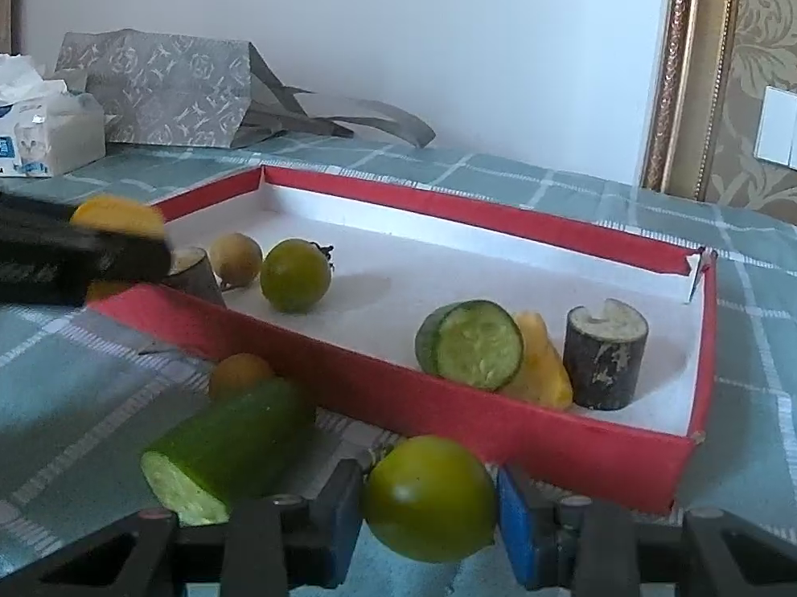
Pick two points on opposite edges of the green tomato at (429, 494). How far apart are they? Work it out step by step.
Actual size ≈ 3.1 cm
Edge pixels: (429, 435), (429, 563)
Apparent size = 563 − 435 = 128 px
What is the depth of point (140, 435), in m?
0.211
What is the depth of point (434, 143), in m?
0.834
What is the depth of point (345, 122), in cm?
69.1
